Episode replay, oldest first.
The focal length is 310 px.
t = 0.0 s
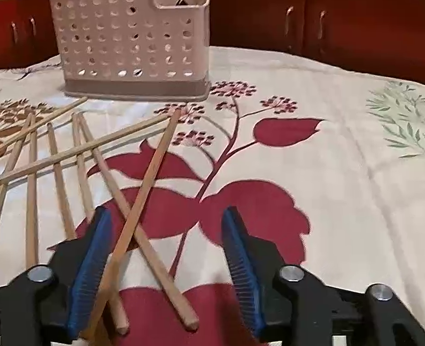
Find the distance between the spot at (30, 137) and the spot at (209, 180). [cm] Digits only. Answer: 18.6
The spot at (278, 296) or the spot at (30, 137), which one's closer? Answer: spot at (278, 296)
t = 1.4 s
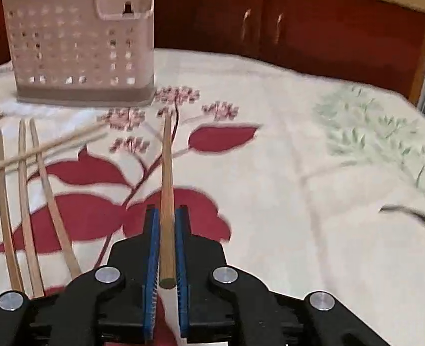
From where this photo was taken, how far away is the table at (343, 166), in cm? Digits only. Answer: 27.2
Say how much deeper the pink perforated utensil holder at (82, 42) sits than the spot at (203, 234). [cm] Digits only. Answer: 9.4
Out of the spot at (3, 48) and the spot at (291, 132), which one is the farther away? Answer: spot at (3, 48)
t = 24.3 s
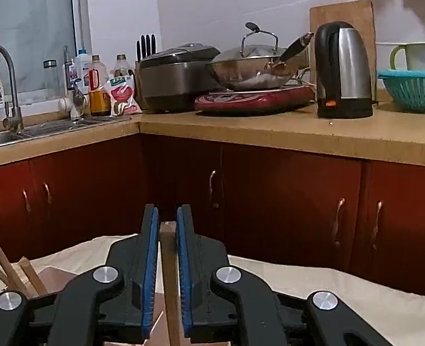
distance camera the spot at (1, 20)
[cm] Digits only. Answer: 116.5
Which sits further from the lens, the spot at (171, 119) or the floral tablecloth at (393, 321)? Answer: spot at (171, 119)
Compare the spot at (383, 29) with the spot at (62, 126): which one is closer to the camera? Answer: spot at (383, 29)
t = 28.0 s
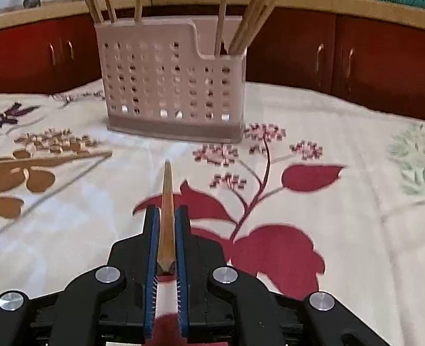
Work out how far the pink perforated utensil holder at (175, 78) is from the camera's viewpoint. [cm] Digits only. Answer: 34.7
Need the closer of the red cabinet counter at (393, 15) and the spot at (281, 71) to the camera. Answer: red cabinet counter at (393, 15)
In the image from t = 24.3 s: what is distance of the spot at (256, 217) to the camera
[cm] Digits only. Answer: 73.9
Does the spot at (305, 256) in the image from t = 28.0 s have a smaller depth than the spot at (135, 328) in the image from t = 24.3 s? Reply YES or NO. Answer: NO
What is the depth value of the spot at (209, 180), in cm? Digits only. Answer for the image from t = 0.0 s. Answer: 22.6
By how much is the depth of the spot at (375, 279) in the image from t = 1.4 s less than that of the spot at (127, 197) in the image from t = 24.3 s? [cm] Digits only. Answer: 84.5
